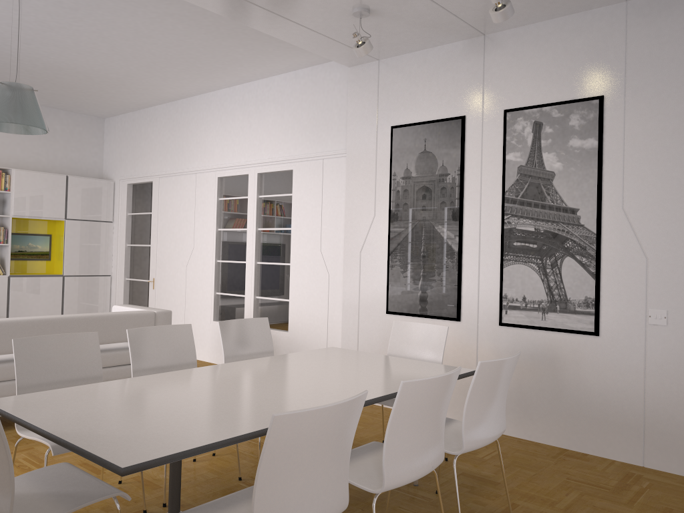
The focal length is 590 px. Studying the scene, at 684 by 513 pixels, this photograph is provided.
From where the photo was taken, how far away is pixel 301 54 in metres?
6.18

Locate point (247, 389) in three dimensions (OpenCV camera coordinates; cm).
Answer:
(-48, 74, 304)

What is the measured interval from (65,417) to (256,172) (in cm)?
492

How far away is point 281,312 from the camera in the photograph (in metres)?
6.82

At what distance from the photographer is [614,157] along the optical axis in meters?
4.33

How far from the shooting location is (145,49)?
6166mm

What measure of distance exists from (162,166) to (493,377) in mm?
6591

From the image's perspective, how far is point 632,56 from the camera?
4269mm

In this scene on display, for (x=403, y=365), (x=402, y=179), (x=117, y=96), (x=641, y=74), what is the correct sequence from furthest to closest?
(x=117, y=96)
(x=402, y=179)
(x=641, y=74)
(x=403, y=365)

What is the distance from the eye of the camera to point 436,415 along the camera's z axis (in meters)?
2.63

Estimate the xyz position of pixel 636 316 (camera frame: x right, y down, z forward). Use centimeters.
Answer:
(209, 51, 420)

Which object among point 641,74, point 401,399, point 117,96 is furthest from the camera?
point 117,96

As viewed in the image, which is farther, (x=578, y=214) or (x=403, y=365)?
(x=578, y=214)

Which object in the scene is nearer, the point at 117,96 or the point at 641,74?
the point at 641,74

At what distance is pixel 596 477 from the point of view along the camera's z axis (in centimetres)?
391

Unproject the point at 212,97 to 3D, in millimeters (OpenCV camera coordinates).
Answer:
(-1692, -1913, 7713)

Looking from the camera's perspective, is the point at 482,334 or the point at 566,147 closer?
the point at 566,147

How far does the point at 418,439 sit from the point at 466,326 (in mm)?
2622

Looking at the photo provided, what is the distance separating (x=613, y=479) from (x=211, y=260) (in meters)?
5.26

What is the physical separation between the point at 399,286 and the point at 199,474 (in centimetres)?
249

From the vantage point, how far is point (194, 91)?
25.3ft

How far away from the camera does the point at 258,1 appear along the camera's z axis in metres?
4.49

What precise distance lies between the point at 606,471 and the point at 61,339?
3.61 meters
